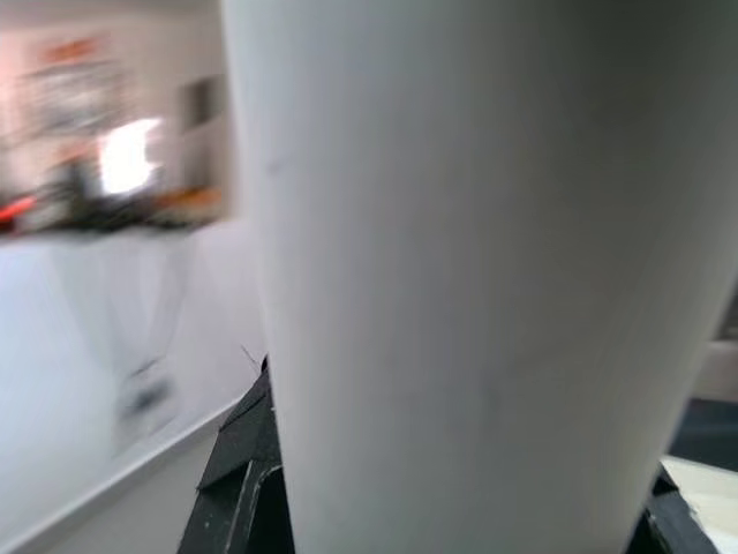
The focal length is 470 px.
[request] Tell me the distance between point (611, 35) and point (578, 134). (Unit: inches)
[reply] 0.4 inches.
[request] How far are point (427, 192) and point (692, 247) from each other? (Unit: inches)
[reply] 1.2 inches.
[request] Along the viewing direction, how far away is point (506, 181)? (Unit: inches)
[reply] 1.8 inches.
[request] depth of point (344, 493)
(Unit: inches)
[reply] 2.5 inches.
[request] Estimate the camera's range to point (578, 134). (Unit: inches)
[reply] 1.8 inches.
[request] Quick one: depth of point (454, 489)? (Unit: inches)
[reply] 2.3 inches.
